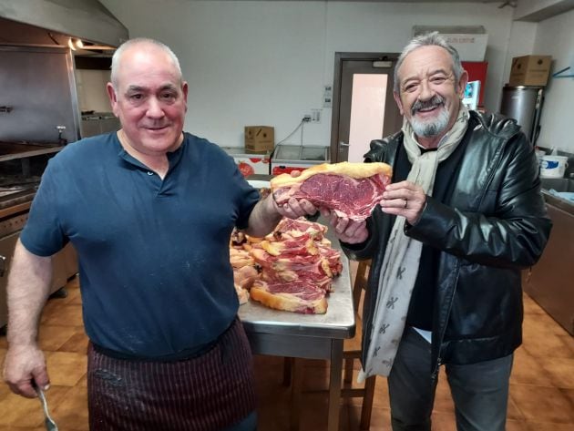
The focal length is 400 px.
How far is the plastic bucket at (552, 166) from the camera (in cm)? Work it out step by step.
Edge pixels: (540, 164), (567, 164)
Physical span ≈ 26.5 cm
Span in the image = 567 - 540 = 27 px
Depth = focal length · physical span / span in the image = 400 · 26.5 / 27 = 392.6 cm
